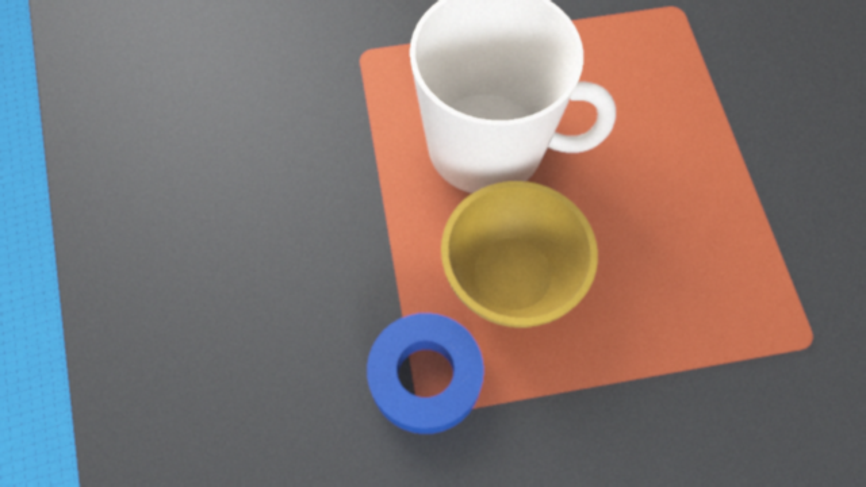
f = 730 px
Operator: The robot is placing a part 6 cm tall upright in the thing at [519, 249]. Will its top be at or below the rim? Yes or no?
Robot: No
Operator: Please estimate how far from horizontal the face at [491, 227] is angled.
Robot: 57 deg
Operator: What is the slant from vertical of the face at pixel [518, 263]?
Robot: 90 deg
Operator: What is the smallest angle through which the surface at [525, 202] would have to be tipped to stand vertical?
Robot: 19 deg
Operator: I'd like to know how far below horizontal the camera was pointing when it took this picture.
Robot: 66 deg
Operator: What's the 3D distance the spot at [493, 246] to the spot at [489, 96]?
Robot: 11 cm
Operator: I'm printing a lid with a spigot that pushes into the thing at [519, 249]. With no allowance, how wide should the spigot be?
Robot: 8 cm
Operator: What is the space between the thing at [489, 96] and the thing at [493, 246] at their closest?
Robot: 1 cm
